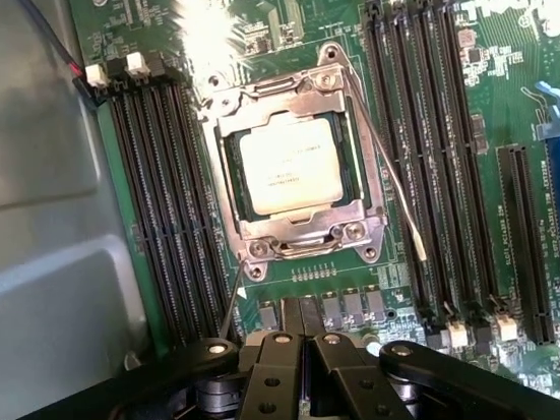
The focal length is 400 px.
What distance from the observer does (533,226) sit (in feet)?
0.569

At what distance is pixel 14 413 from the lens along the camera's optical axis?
4.74 inches

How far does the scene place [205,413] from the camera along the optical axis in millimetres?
100

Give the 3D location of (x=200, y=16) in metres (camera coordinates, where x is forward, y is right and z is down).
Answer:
(0.184, -0.037, -0.091)

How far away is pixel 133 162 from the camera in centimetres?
19.3

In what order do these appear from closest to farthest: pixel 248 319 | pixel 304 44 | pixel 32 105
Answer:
pixel 32 105
pixel 304 44
pixel 248 319

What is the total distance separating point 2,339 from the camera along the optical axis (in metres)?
0.121

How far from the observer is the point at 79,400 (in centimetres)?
8.1

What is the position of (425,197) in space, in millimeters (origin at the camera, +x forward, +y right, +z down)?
(182, 66, -6)

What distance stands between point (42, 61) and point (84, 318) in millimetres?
112

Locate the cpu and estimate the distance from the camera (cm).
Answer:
(291, 164), 18.2 cm

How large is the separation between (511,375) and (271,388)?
0.160 meters

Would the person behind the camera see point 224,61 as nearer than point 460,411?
No

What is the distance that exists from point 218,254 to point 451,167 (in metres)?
0.116

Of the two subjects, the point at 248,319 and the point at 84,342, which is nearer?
the point at 84,342

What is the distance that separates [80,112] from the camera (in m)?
0.188

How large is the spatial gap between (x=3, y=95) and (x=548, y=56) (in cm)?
21.9

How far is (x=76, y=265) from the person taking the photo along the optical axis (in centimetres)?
16.6
